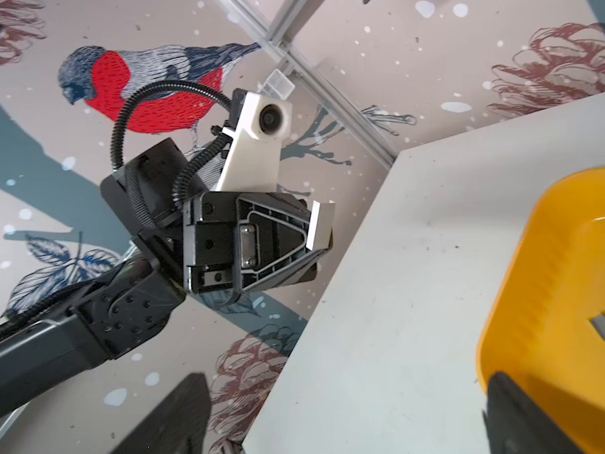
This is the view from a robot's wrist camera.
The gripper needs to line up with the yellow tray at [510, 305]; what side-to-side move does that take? 172 mm to the right.
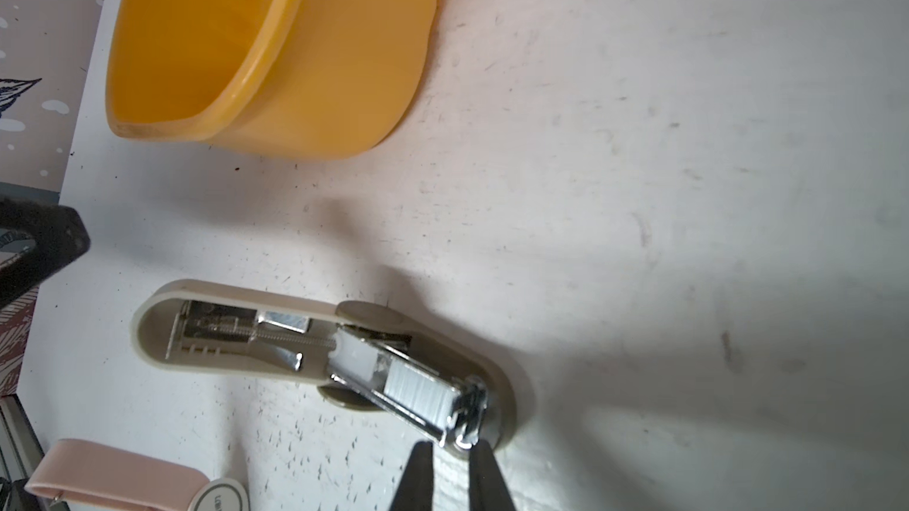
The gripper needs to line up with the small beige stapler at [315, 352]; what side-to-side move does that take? 43 mm to the left.
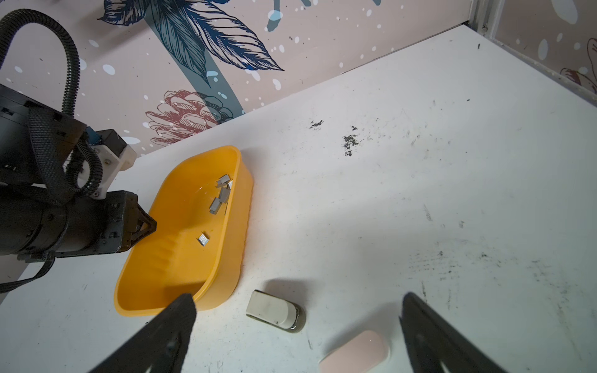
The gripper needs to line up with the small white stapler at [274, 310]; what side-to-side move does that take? 22 mm to the left.
